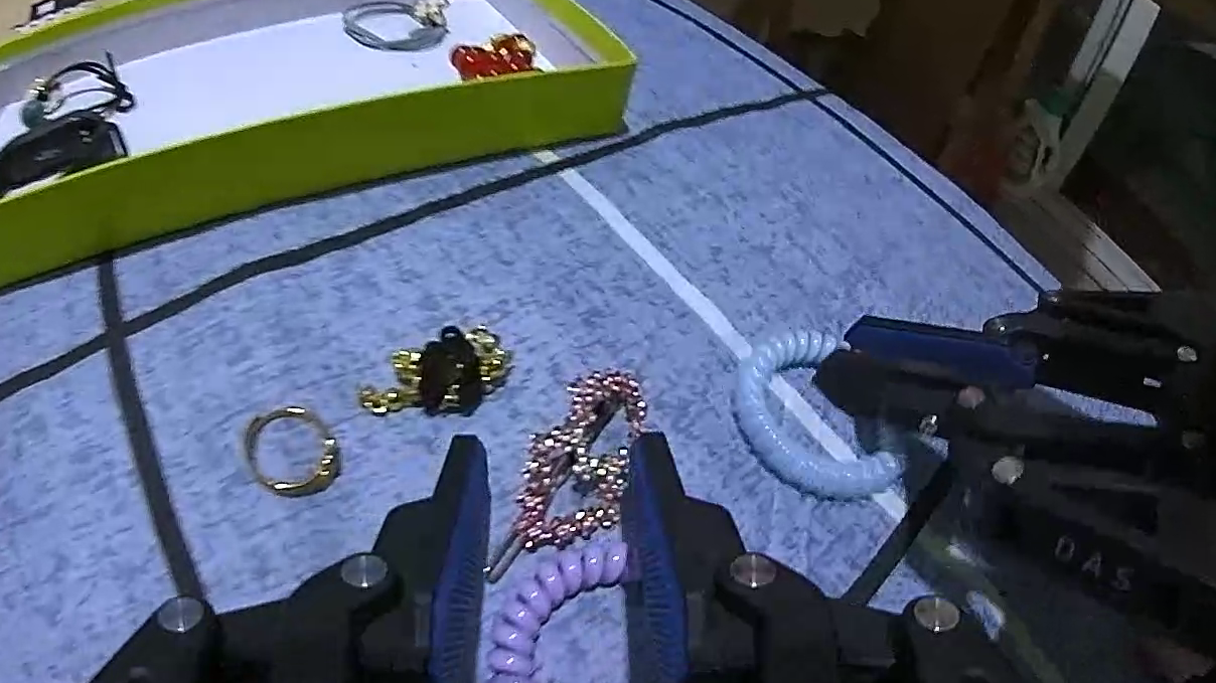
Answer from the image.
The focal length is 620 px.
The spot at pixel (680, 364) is 0.000 m above the table.
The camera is 0.130 m above the table.
